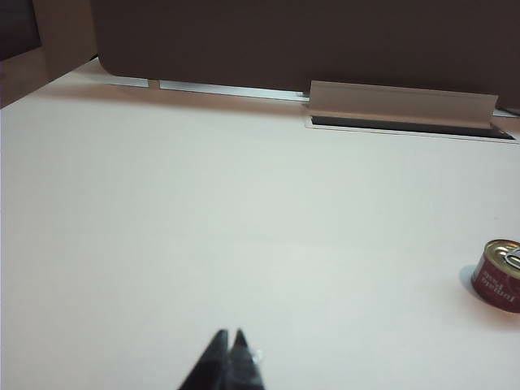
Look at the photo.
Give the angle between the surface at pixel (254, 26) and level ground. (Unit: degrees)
85
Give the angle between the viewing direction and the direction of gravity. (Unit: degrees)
59
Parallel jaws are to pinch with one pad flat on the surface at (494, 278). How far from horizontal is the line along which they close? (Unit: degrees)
1
